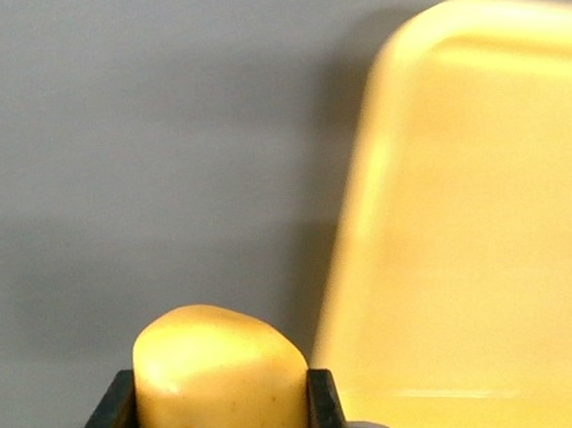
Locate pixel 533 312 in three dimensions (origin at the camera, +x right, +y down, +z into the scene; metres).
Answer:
(0.148, 0.059, 0.320)

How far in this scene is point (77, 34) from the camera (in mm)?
226

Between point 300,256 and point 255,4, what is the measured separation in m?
0.130

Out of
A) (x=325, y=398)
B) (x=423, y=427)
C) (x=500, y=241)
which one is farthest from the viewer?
(x=423, y=427)

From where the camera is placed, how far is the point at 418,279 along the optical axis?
299mm

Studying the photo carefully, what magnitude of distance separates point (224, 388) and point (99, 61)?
0.540 ft

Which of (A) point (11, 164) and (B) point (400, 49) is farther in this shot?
(A) point (11, 164)

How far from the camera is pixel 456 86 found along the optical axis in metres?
0.254

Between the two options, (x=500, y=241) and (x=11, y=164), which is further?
(x=500, y=241)

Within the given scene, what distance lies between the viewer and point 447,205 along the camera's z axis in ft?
0.921

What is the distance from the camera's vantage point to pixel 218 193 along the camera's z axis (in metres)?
0.267

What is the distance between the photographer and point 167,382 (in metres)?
0.134

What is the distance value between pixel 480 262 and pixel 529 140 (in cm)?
7.2

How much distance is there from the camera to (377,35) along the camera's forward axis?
243mm

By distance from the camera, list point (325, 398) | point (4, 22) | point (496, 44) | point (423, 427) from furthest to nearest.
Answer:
point (423, 427) > point (496, 44) > point (4, 22) > point (325, 398)

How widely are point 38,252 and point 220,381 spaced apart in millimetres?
176

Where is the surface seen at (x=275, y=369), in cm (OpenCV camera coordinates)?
(-0.3, 4.2, 14.0)

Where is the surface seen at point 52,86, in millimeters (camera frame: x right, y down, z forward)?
(-107, -58, 234)

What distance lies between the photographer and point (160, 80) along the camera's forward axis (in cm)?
23.9

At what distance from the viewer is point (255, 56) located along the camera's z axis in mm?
240

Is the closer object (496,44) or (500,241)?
(496,44)

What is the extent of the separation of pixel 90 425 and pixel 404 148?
0.194 meters

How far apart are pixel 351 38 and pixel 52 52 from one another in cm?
13.5
